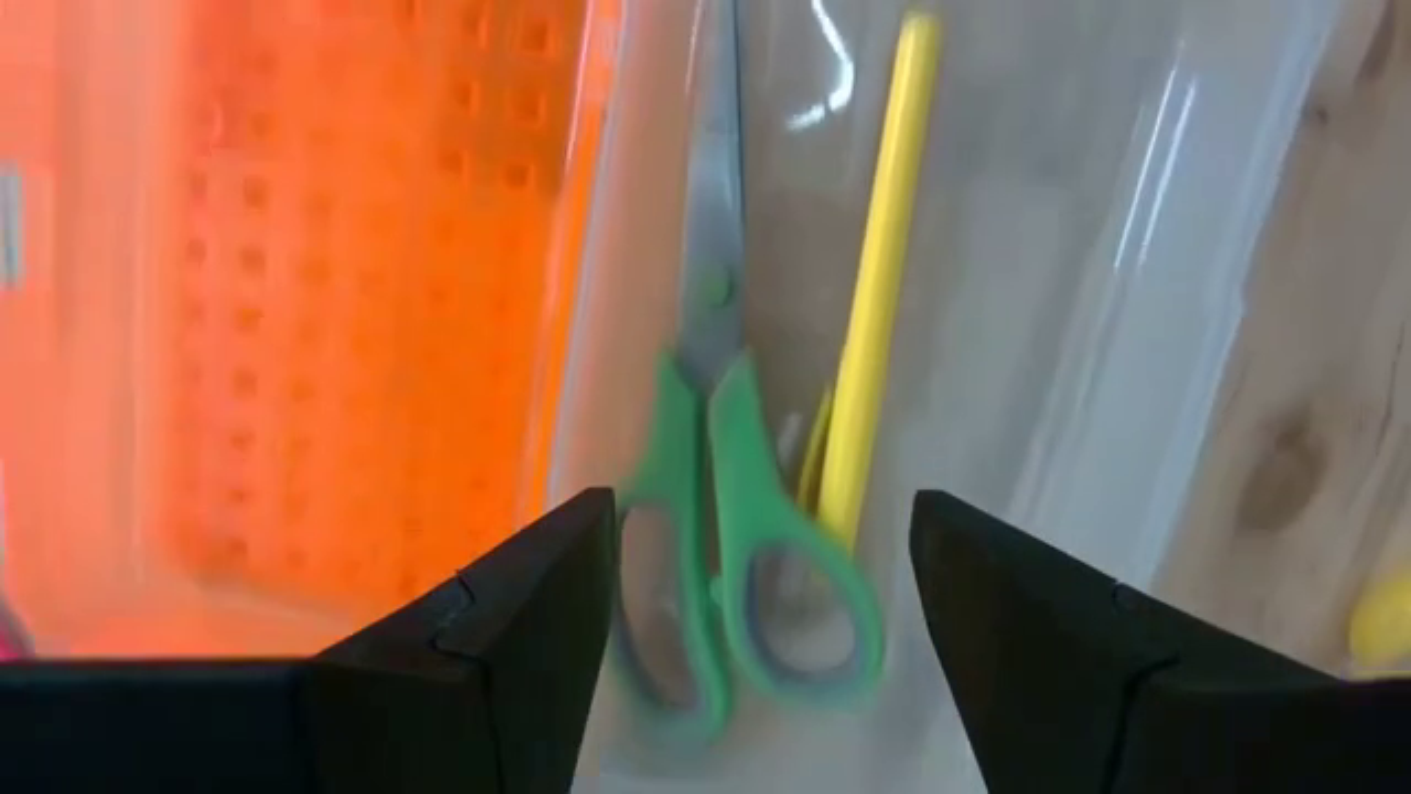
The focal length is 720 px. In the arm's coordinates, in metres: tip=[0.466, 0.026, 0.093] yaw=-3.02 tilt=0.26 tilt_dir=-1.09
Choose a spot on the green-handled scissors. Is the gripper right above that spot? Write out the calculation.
Green-handled scissors: pixel (750, 490)
Going straight down, the gripper lands at: (778, 451)
Gap right in the picture ≈ -0.007 m
Gap up in the picture ≈ -0.009 m
Picture right, in the arm's axes = (cos(yaw), sin(yaw)) = (cos(-3.02), sin(-3.02)) = (-0.993, -0.121)
Picture up, in the arm's axes = (-sin(yaw), cos(yaw)) = (0.121, -0.993)
Move = gap right × picture right + gap up × picture up = -0.007 × (-0.993, -0.121) + (-0.009) × (0.121, -0.993) = (0.006, 0.010) m
Goal = tip + move = (0.466, 0.026) + (0.006, 0.010) = (0.472, 0.036) m
Length of the move = √(0.006² + 0.010²) = 0.012 m
Lined up (within 0.02 m)? 0.012 < 0.02, so yes
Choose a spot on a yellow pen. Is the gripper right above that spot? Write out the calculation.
Yellow pen: pixel (876, 263)
Going straight down, the gripper lands at: (778, 451)
Gap right in the picture ≈ 0.023 m
Gap up in the picture ≈ 0.045 m
Picture right, in the arm's axes = (cos(yaw), sin(yaw)) = (cos(-3.02), sin(-3.02)) = (-0.993, -0.121)
Picture up, in the arm's axes = (-sin(yaw), cos(yaw)) = (0.121, -0.993)
Move = gap right × picture right + gap up × picture up = 0.023 × (-0.993, -0.121) + 0.045 × (0.121, -0.993) = (-0.017, -0.047) m
Goal = tip + move = (0.466, 0.026) + (-0.017, -0.047) = (0.449, -0.021) m
Length of the move = √((-0.017)² + (-0.047)²) = 0.050 m
Lined up (within 0.02 m)? 0.050 ≥ 0.02, so no
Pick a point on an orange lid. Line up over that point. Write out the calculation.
Orange lid: pixel (331, 309)
Going straight down, the gripper lands at: (778, 451)
Gap right in the picture ≈ -0.120 m
Gap up in the picture ≈ 0.036 m
Picture right, in the arm's axes = (cos(yaw), sin(yaw)) = (cos(-3.02), sin(-3.02)) = (-0.993, -0.121)
Picture up, in the arm's axes = (-sin(yaw), cos(yaw)) = (0.121, -0.993)
Move = gap right × picture right + gap up × picture up = -0.120 × (-0.993, -0.121) + 0.036 × (0.121, -0.993) = (0.124, -0.021) m
Goal = tip + move = (0.466, 0.026) + (0.124, -0.021) = (0.590, 0.005) m
Length of the move = √(0.124² + (-0.021)²) = 0.126 m
Lined up already (within 0.02 m)? 0.126 ≥ 0.02, so no
